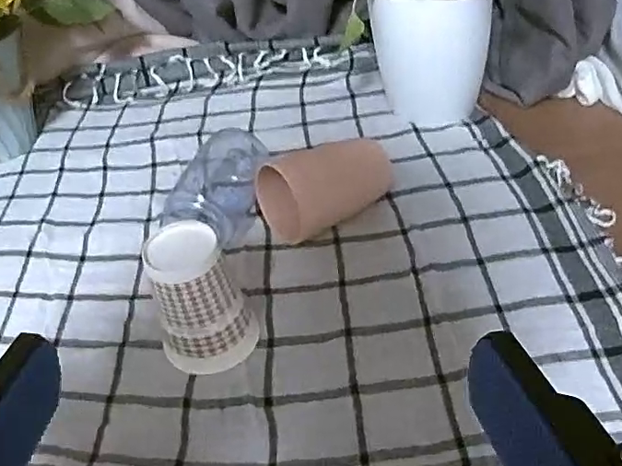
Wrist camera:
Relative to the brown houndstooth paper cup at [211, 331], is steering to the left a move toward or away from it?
toward

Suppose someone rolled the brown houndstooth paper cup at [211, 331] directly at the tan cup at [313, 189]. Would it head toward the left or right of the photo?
right

